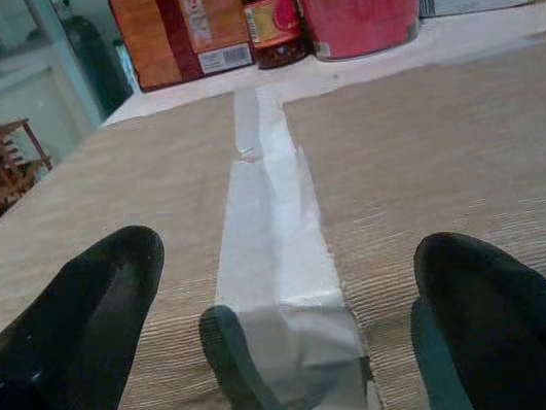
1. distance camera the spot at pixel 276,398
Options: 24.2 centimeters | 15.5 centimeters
15.5 centimeters
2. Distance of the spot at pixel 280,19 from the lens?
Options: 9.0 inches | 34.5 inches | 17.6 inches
17.6 inches
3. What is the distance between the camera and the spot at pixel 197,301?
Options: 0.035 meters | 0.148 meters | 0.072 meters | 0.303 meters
0.148 meters
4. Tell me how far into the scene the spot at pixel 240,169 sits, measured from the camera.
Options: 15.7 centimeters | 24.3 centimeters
24.3 centimeters
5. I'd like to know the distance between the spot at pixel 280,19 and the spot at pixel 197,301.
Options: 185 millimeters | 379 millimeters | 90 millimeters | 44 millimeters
379 millimeters
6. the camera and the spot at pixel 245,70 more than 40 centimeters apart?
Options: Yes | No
Yes
